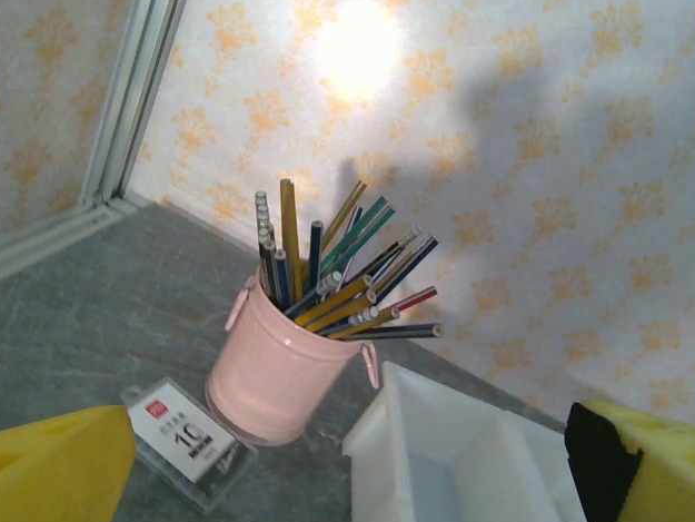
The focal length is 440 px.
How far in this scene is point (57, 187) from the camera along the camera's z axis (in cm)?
47.5

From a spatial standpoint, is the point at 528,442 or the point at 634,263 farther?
the point at 634,263

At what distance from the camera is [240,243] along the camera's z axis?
57.3 cm

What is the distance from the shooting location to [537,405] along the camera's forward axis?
0.62 metres

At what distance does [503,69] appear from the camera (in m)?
0.47

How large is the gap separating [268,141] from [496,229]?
29.6 centimetres

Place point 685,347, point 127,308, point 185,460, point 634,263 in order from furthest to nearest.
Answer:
point 685,347 → point 634,263 → point 127,308 → point 185,460

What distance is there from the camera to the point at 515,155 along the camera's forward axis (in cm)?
49.9

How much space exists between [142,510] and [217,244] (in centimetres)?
32.9

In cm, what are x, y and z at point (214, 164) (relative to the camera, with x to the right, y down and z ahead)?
(-16.6, -12.1, 54.3)

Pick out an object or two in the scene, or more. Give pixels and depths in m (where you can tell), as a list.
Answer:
- tray [437,442]: 0.386 m
- cup [271,375]: 0.298 m
- small clear label card [187,442]

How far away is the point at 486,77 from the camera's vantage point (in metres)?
0.47

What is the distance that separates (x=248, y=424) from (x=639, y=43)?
517 millimetres

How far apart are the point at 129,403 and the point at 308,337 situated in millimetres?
130

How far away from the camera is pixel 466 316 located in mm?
582

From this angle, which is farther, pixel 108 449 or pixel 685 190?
pixel 685 190

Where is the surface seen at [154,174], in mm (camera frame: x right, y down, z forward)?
(-248, -111, 557)

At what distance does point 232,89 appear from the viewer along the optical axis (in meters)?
0.51
